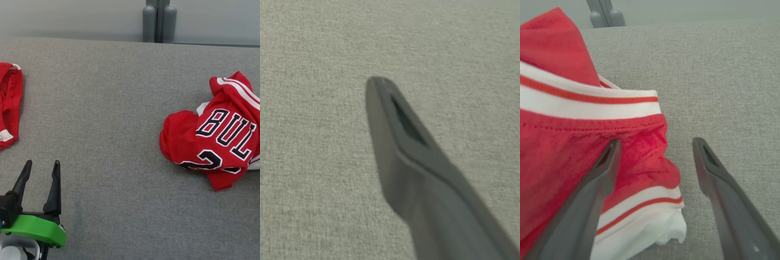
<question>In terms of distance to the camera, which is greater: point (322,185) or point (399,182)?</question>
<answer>Point (322,185).</answer>
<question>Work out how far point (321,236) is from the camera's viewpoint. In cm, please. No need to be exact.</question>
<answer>20 cm.</answer>
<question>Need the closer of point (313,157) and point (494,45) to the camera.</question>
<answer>Point (313,157).</answer>
